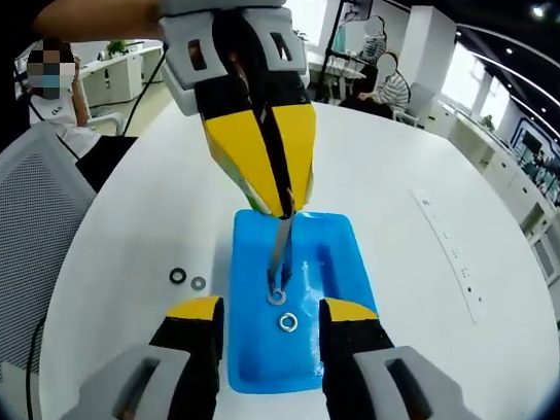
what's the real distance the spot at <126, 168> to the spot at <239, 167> 13.5 inches
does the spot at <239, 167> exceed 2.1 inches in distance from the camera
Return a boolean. true
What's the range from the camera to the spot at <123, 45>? 77.5 inches
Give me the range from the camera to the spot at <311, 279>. 9.0 inches
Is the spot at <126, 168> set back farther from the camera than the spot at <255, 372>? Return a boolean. true
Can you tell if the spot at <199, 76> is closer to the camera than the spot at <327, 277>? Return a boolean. true
